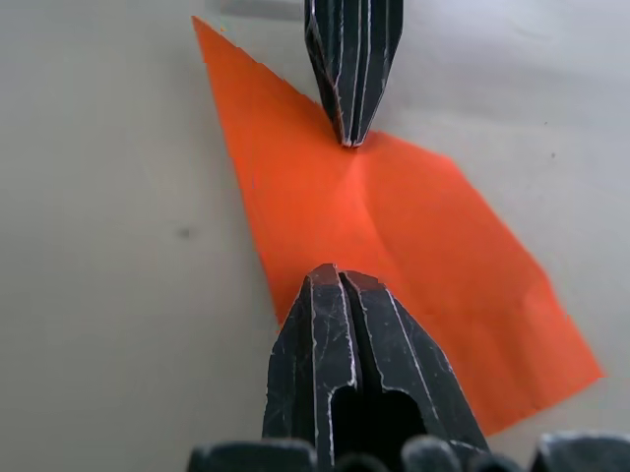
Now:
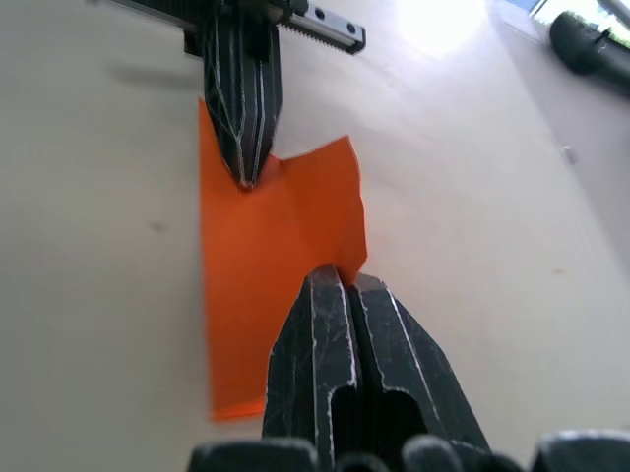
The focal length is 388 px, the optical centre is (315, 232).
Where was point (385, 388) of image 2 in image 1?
on the gripper
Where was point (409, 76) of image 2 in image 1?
out of view
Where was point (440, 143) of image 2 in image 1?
[549, 43]
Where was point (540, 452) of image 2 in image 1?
on the gripper
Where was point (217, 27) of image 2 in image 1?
out of view
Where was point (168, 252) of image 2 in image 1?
[218, 266]
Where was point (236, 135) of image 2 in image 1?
moved
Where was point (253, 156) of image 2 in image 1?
moved
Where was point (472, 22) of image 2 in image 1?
out of view
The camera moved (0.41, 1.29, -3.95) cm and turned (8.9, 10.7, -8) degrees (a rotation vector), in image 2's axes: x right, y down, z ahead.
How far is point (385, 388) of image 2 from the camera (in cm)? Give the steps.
In image 1: it moves with the camera, so can't triangulate
Depth ≈ 5.9 cm
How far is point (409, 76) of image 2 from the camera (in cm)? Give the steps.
In image 1: out of view, so can't triangulate
Depth ≈ 30.6 cm
